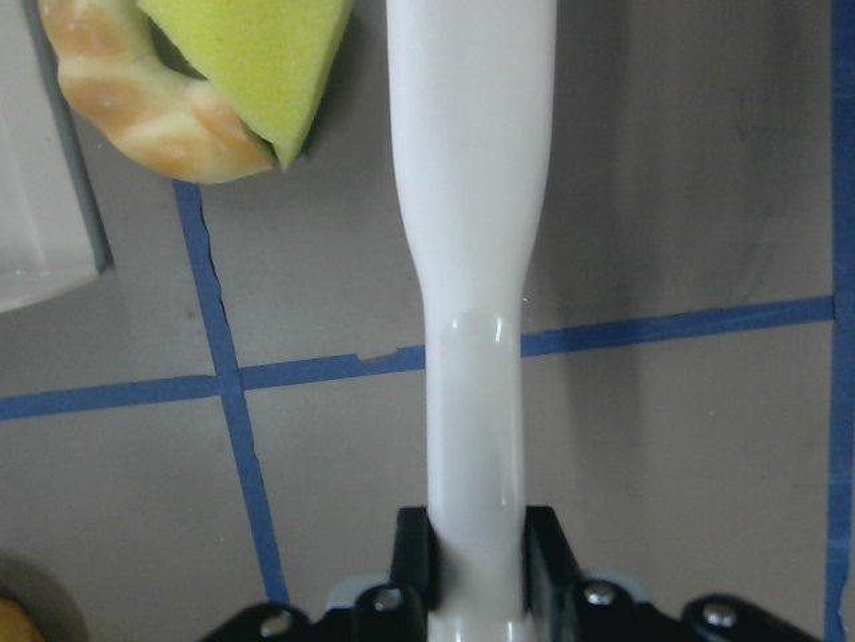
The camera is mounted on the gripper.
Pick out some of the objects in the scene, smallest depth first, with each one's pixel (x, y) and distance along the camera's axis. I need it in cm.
yellow sponge: [271, 60]; 20.2 cm
braided bread ring: [111, 71]; 20.4 cm
white tray: [51, 245]; 24.1 cm

